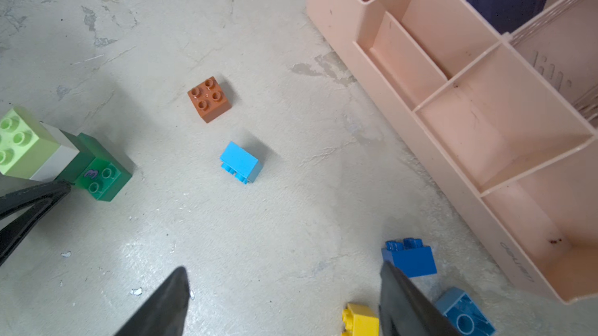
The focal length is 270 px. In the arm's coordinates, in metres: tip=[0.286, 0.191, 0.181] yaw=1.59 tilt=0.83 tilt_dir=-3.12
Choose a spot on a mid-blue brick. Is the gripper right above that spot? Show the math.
Mid-blue brick: pixel (464, 317)
Spot straight below the gripper: (286, 264)
Offset right in the image ≈ 0.141 m
Offset up in the image ≈ -0.033 m
Image right, in the arm's axes = (cos(yaw), sin(yaw)) = (cos(1.59), sin(1.59)) = (-0.019, 1.000)
Image up, in the arm's axes = (-sin(yaw), cos(yaw)) = (-1.000, -0.019)
Move = offset right * image right + offset up * image up = 0.141 * (-0.019, 1.000) + (-0.033) * (-1.000, -0.019) = (0.030, 0.142) m
New position = tip + move = (0.286, 0.191) + (0.030, 0.142) = (0.316, 0.333) m
Length of the move = sqrt(0.030^2 + 0.142^2) = 0.145 m
Lined up (within 0.02 m)? 0.145 >= 0.02, so no
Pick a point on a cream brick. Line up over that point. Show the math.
Cream brick: pixel (58, 158)
Spot straight below the gripper: (286, 264)
Offset right in the image ≈ -0.179 m
Offset up in the image ≈ 0.072 m
Image right, in the arm's axes = (cos(yaw), sin(yaw)) = (cos(1.59), sin(1.59)) = (-0.019, 1.000)
Image up, in the arm's axes = (-sin(yaw), cos(yaw)) = (-1.000, -0.019)
Move = offset right * image right + offset up * image up = -0.179 * (-0.019, 1.000) + 0.072 * (-1.000, -0.019) = (-0.069, -0.180) m
New position = tip + move = (0.286, 0.191) + (-0.069, -0.180) = (0.217, 0.011) m
Length of the move = sqrt((-0.069)^2 + (-0.180)^2) = 0.193 m
Lined up before the move (within 0.02 m)? 0.193 >= 0.02, so no
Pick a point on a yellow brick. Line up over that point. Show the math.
Yellow brick: pixel (361, 335)
Spot straight below the gripper: (286, 264)
Offset right in the image ≈ 0.057 m
Offset up in the image ≈ -0.043 m
Image right, in the arm's axes = (cos(yaw), sin(yaw)) = (cos(1.59), sin(1.59)) = (-0.019, 1.000)
Image up, in the arm's axes = (-sin(yaw), cos(yaw)) = (-1.000, -0.019)
Move = offset right * image right + offset up * image up = 0.057 * (-0.019, 1.000) + (-0.043) * (-1.000, -0.019) = (0.042, 0.058) m
New position = tip + move = (0.286, 0.191) + (0.042, 0.058) = (0.328, 0.249) m
Length of the move = sqrt(0.042^2 + 0.058^2) = 0.072 m
Lined up before the move (within 0.02 m)? 0.072 >= 0.02, so no
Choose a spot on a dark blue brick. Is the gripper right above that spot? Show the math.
Dark blue brick: pixel (410, 258)
Spot straight below the gripper: (286, 264)
Offset right in the image ≈ 0.099 m
Offset up in the image ≈ 0.007 m
Image right, in the arm's axes = (cos(yaw), sin(yaw)) = (cos(1.59), sin(1.59)) = (-0.019, 1.000)
Image up, in the arm's axes = (-sin(yaw), cos(yaw)) = (-1.000, -0.019)
Move = offset right * image right + offset up * image up = 0.099 * (-0.019, 1.000) + 0.007 * (-1.000, -0.019) = (-0.009, 0.099) m
New position = tip + move = (0.286, 0.191) + (-0.009, 0.099) = (0.277, 0.290) m
Length of the move = sqrt((-0.009)^2 + 0.099^2) = 0.099 m
Lined up (within 0.02 m)? 0.099 >= 0.02, so no
